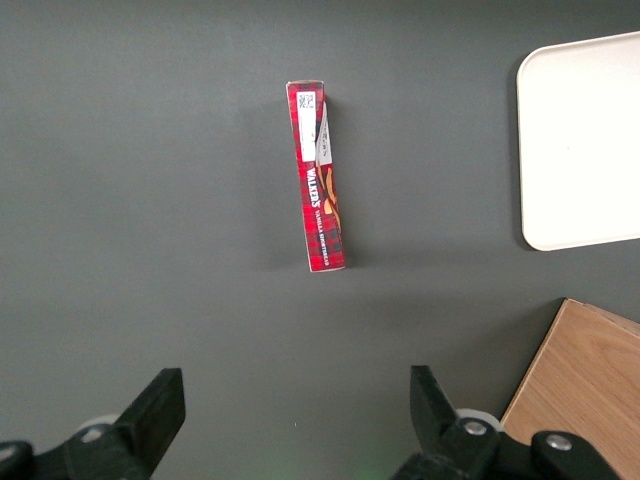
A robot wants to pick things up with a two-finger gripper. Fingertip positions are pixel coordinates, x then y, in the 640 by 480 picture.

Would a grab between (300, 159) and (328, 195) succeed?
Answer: No

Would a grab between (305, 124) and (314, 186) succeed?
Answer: No

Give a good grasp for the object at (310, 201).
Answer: [[292, 182], [336, 176]]

